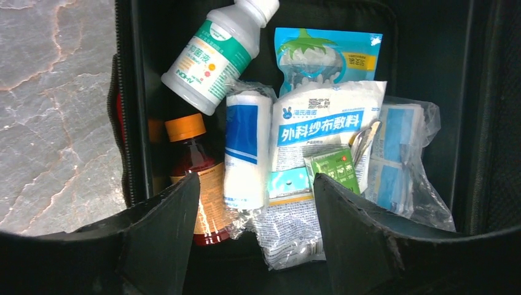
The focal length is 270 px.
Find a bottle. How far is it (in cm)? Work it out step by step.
Position in the image: (221, 49)
Edge pixels: (201, 27), (248, 63)
Size in the image = √((248 - 201)² + (63 - 27)²) = 59 px
Physical size ≈ 4.0 cm
Distance from the camera = focal length · physical size / size in the image = 270 · 4.0 / 59 = 18.3 cm
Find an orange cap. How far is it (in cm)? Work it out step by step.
Position in the image: (185, 128)
Edge pixels: (183, 117), (188, 137)
Size in the image = √((188 - 183)² + (137 - 117)²) = 21 px
Physical size ≈ 1.5 cm
Distance from the camera = focal length · physical size / size in the image = 270 · 1.5 / 21 = 19.3 cm
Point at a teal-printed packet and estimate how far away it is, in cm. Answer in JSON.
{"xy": [322, 56], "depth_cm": 21.8}
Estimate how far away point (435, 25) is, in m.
0.202
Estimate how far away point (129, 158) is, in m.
0.149
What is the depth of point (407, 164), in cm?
21.2
